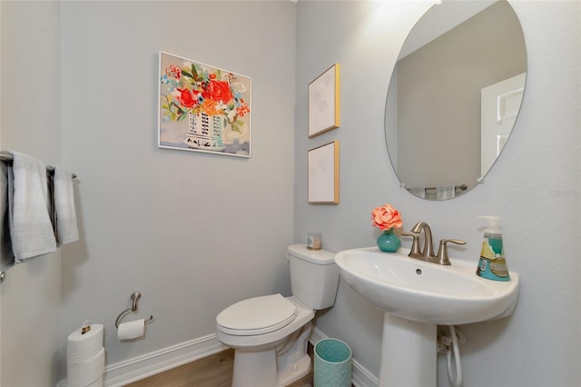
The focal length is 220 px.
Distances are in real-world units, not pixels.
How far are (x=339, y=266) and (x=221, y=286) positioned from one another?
3.35 ft

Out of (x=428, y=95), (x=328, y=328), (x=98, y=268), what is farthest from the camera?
(x=328, y=328)

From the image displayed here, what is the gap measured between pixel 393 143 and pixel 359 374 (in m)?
1.21

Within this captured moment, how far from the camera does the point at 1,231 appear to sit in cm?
61

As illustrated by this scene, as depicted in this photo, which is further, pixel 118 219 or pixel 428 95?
pixel 118 219

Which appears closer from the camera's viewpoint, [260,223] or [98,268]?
[98,268]

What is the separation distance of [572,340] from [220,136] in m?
1.68

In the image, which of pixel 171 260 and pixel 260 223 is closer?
pixel 171 260

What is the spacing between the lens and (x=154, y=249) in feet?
4.23

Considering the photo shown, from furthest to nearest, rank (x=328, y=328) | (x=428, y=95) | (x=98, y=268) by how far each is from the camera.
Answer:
(x=328, y=328)
(x=98, y=268)
(x=428, y=95)

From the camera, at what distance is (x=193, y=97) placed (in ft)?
4.49

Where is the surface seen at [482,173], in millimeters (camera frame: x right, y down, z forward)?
(647, -66, 729)

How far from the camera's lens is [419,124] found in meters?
0.95

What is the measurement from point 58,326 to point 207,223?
0.84 meters

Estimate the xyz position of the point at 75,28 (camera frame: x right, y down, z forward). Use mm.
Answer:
(-1106, -849, 1113)

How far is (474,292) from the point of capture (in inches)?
24.2

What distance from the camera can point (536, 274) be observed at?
0.61 meters

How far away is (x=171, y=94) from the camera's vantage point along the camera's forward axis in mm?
1305

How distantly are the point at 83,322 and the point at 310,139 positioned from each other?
1.69 metres

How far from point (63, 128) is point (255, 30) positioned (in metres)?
1.35

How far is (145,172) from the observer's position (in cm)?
127

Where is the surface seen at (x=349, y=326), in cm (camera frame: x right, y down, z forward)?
(34, 76, 123)

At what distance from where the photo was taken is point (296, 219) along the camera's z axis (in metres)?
1.72
